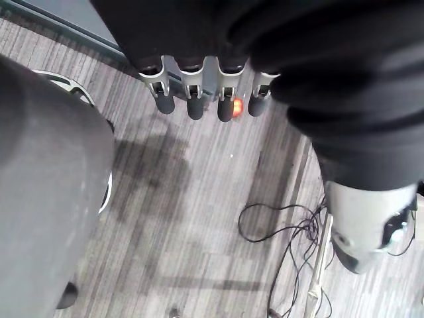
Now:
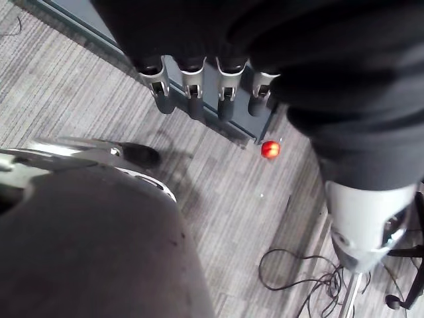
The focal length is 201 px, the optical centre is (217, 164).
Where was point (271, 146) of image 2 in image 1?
[234, 103]
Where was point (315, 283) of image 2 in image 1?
[295, 229]
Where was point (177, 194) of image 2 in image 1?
[142, 166]
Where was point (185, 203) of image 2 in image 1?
[153, 174]
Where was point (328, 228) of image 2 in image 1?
[302, 177]
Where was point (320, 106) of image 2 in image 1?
on the gripper
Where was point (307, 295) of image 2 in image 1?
[288, 241]
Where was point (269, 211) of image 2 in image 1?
[241, 169]
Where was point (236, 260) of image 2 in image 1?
[215, 221]
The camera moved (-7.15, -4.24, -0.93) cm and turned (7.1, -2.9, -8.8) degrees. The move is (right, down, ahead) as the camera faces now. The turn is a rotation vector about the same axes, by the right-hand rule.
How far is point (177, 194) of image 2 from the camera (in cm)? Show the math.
Same point in image 1: (142, 166)
Lens distortion: small
Without the rotation = (142, 166) rotated by (-7.1, 2.9, 8.8) degrees = (152, 180)
Parallax in x = 152 − 177 = -25 px
Pixels from centre = 152 − 217 = -65 px
Depth = (focal length × move right − pixels from centre × move ahead) ÷ parallax = (201 × (-7.15) − (-65) × (-0.93)) ÷ (-25) = (-1437.15 − 60.45) ÷ (-25) = -1497.6 ÷ (-25) = 59.9 cm
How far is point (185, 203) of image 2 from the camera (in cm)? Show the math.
Same point in image 1: (153, 174)
Lens distortion: small
Without the rotation = (153, 174) rotated by (-7.1, 2.9, 8.8) degrees = (161, 190)
Parallax in x = 161 − 185 = -24 px
Pixels from centre = 161 − 217 = -56 px
Depth = (focal length × move right − pixels from centre × move ahead) ÷ parallax = (201 × (-7.15) − (-56) × (-0.93)) ÷ (-24) = (-1437.15 − 52.08) ÷ (-24) = -1489.23 ÷ (-24) = 62.1 cm
